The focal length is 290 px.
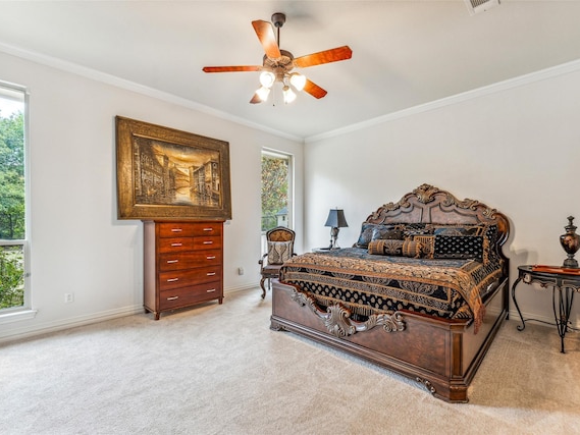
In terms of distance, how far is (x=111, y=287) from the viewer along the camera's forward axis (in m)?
3.55

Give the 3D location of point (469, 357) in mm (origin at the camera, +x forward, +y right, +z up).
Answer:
(2073, 1307, -1015)

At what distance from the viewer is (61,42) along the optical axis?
2839mm

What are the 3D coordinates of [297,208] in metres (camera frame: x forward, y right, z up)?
(5.80, 0.15, 0.19)

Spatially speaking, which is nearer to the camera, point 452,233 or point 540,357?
point 540,357

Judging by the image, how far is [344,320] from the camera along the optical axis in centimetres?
246

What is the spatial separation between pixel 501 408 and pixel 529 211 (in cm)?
250

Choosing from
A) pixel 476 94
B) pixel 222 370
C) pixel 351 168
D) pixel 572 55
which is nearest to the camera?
pixel 222 370

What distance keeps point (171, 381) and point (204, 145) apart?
3193mm

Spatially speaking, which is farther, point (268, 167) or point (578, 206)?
point (268, 167)

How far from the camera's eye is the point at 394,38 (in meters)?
2.65

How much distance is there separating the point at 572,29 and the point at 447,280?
2584 millimetres

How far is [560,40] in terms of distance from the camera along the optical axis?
2661mm

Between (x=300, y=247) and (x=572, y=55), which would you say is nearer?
(x=572, y=55)

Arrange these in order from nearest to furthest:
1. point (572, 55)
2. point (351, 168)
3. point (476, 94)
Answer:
point (572, 55), point (476, 94), point (351, 168)

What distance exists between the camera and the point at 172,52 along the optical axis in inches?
117

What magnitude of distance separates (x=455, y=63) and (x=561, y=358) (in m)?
2.99

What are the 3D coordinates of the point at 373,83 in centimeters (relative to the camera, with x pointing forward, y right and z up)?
(351, 103, 165)

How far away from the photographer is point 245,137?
493 cm

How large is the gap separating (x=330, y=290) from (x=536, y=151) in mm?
2949

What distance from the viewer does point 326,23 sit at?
246 centimetres

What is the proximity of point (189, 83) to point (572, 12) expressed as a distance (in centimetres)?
379

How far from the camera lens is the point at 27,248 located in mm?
3035
